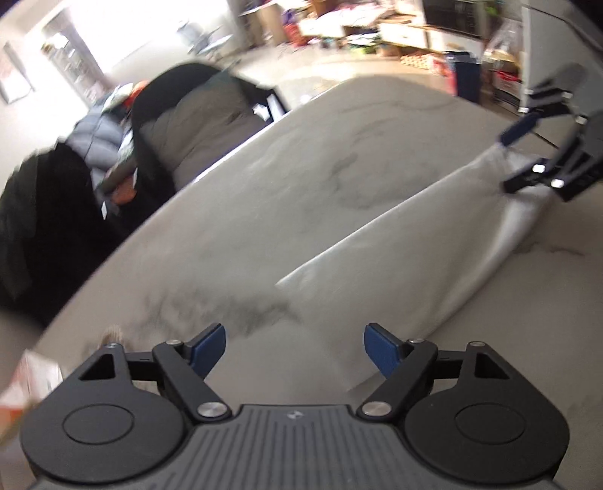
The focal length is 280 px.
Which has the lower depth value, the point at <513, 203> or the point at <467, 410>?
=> The point at <467, 410>.
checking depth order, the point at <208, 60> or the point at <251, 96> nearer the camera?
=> The point at <251, 96>.
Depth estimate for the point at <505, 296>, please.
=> 16.7 cm.
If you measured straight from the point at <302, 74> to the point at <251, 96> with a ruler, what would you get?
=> 203.3 cm.
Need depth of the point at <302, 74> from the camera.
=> 238.7 cm.
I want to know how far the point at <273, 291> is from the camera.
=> 24.3 cm.
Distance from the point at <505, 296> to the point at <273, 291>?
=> 19.3 cm.
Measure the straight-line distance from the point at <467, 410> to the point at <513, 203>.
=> 22.9 cm.
